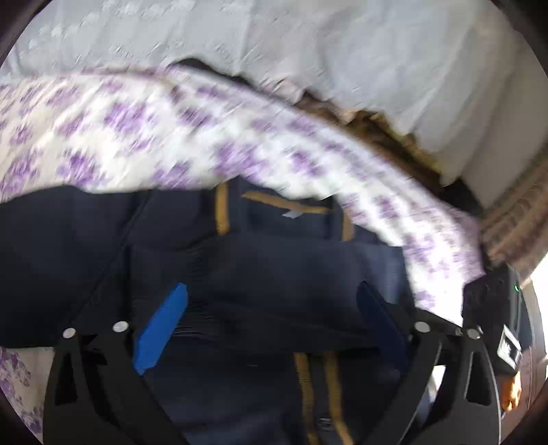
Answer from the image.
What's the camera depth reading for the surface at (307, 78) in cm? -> 37.5 cm or so.
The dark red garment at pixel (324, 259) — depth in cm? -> I can't find the dark red garment in this picture.
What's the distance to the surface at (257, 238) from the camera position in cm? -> Close to 17.9 cm.
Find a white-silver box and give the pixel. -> I can't find the white-silver box in this picture.
